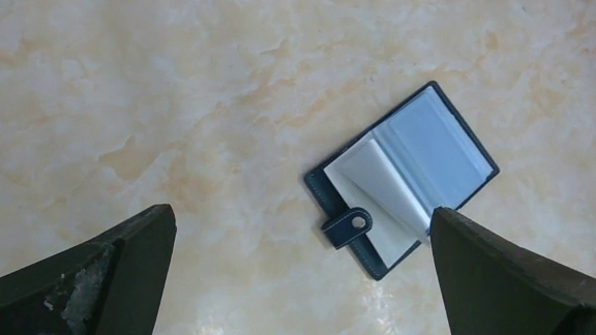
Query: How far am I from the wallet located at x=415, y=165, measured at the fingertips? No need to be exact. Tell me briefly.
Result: Straight-line range from the fingertips to the wallet located at x=415, y=165: 0.25 metres.
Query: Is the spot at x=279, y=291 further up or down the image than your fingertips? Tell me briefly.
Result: In the image, the spot at x=279, y=291 appears further down.
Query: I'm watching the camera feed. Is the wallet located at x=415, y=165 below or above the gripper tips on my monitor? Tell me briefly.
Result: In the picture, the wallet located at x=415, y=165 is above the gripper tips.
